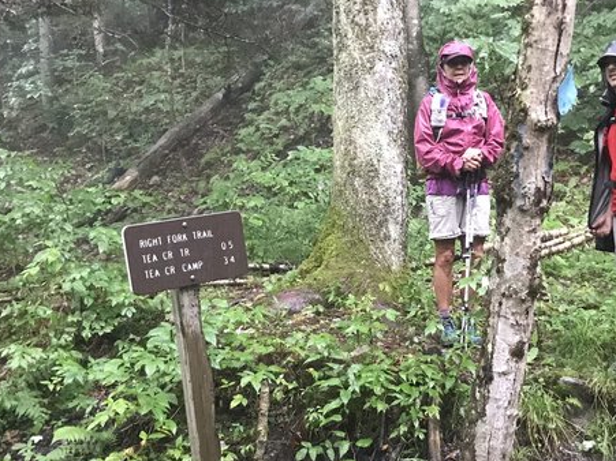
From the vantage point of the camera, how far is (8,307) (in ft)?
22.7

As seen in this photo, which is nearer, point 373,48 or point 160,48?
point 373,48

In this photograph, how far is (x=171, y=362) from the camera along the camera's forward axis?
516 centimetres

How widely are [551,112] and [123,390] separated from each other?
338cm

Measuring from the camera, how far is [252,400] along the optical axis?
5.29m

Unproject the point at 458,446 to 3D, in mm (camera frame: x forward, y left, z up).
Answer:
(4657, -1006, -1451)

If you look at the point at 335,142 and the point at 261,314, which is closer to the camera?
the point at 261,314

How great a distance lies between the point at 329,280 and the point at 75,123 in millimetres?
12520

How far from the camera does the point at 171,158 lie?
14.7m

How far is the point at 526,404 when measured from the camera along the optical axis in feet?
15.4

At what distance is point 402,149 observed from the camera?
670cm

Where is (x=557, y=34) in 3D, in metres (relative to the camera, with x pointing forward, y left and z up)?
(3.32, -1.15, 0.90)

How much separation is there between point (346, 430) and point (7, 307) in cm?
378

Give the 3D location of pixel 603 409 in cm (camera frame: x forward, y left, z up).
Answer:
(475, -204, -124)

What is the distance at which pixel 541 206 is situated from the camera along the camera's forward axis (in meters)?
3.43

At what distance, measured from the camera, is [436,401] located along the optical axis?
15.5 ft

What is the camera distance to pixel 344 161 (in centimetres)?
673

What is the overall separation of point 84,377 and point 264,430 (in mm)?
1700

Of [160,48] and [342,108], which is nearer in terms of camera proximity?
[342,108]

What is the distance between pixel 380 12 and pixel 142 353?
3.67 metres

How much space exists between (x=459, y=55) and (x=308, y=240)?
3.22 m

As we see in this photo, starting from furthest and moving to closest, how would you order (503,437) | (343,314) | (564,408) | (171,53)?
(171,53) > (343,314) > (564,408) > (503,437)

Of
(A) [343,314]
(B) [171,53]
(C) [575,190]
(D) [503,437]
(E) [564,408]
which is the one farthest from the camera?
(B) [171,53]
